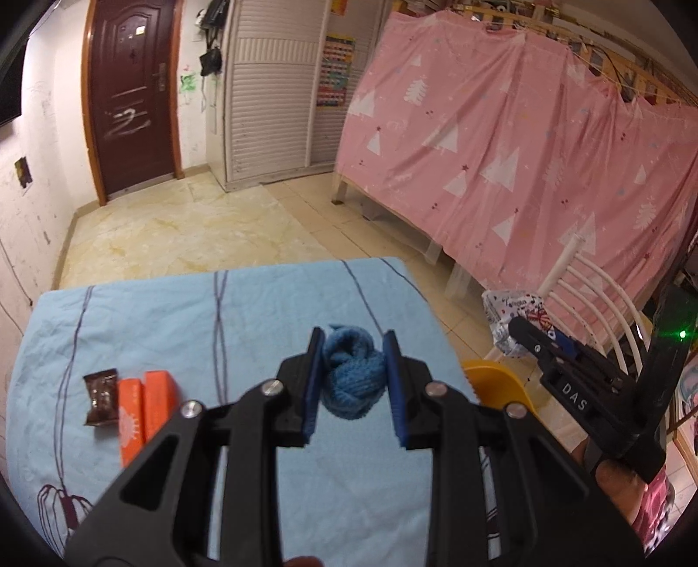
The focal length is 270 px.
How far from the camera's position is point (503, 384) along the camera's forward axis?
0.40 meters

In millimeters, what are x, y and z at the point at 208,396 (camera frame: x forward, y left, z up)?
(197, 129, -108)

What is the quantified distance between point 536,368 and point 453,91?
1552 mm

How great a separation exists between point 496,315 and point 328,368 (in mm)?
163

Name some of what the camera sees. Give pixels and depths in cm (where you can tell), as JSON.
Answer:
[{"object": "balled blue knit cloth", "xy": [352, 378], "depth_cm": 9.5}, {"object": "orange tube", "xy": [131, 414]}, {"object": "dark brown wrapper", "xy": [101, 396]}, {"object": "blue-sheeted table", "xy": [183, 314], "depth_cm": 25.1}, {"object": "yellow bin", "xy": [497, 384], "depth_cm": 40.8}]

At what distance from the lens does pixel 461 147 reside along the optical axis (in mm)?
1189

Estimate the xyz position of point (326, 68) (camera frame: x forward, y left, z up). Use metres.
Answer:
(1.740, 0.218, 1.714)

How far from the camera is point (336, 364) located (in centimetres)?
10.2

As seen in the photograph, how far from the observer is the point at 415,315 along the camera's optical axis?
0.31 m

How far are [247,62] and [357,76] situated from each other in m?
1.06

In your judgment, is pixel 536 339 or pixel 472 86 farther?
pixel 472 86

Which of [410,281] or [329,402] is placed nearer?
[329,402]

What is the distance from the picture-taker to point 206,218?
1.64 m

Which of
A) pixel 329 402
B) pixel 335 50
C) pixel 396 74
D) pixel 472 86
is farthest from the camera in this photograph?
pixel 335 50

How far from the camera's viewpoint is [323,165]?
2388 mm

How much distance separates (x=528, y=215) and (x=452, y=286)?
1.846 ft

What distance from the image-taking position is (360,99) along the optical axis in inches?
58.35

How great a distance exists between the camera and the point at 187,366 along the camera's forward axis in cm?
21.1
